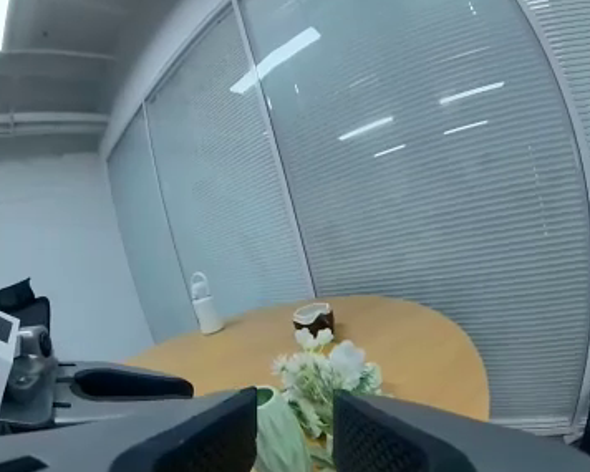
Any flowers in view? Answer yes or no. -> yes
